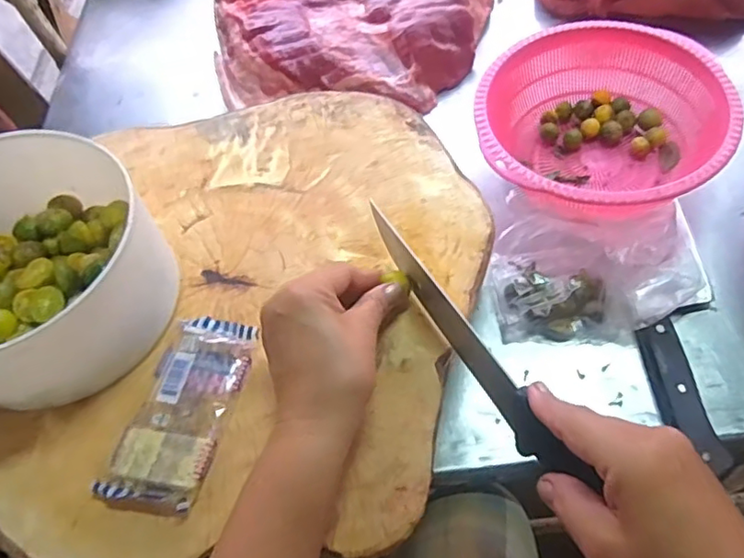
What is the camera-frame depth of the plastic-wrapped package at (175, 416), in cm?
39.5
